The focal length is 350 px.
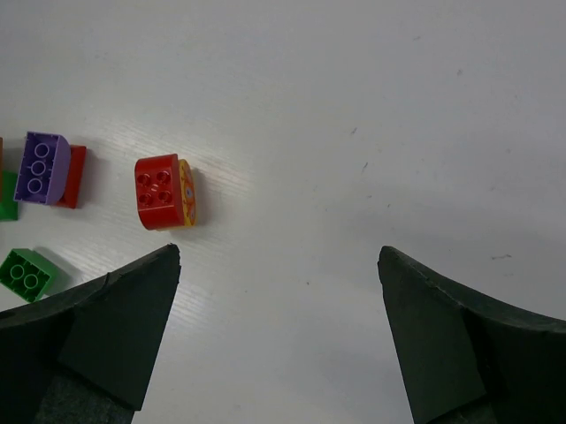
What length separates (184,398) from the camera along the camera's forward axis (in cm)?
31.6

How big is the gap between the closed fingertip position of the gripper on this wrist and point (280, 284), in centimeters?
18.0

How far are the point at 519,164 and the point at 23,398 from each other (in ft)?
1.241

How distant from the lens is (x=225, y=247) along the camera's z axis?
0.328m

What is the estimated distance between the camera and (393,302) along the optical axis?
129 millimetres

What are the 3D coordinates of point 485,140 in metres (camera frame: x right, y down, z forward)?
(0.186, -0.067, 0.326)

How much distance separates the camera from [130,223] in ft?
1.097

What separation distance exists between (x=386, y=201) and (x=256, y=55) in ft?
0.632

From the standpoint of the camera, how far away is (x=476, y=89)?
331mm

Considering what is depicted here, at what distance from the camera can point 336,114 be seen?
0.335 m

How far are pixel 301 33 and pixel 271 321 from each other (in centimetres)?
28.2

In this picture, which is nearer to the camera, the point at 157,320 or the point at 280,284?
the point at 157,320

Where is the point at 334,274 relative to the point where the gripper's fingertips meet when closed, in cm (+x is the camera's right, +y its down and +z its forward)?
(4.7, 4.0, 17.2)

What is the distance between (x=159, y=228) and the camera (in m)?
0.291

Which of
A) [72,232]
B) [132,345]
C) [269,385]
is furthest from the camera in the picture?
[72,232]

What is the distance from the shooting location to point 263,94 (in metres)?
0.341

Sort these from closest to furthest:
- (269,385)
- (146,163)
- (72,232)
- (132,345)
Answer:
(132,345) < (146,163) < (269,385) < (72,232)

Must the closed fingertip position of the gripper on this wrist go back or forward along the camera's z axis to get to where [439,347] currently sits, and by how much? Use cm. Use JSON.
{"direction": "back", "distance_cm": 6.0}

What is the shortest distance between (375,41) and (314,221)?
187mm

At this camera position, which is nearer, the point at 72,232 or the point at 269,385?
the point at 269,385

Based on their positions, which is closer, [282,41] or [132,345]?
[132,345]

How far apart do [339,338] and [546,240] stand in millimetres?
210

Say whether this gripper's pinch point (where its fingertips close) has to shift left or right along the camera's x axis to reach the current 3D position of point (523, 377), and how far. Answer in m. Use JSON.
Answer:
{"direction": "right", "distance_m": 0.044}

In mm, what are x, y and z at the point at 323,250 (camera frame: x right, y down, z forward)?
(31, 37, 323)

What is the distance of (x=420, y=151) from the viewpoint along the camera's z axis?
32.8cm

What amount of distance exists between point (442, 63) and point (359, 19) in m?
0.092

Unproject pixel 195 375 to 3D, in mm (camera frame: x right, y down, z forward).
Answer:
(-86, 152, 318)
